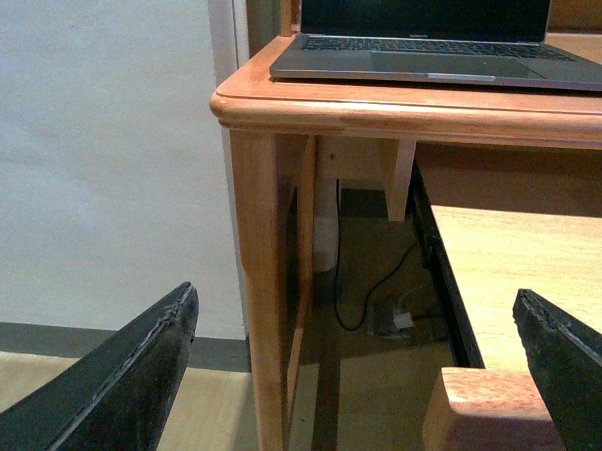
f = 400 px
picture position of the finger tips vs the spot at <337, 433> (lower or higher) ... higher
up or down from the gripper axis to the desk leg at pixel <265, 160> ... down
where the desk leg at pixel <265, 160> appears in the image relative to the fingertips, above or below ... above
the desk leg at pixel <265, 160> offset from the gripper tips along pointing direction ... 22.2 centimetres
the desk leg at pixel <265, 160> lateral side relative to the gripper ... left
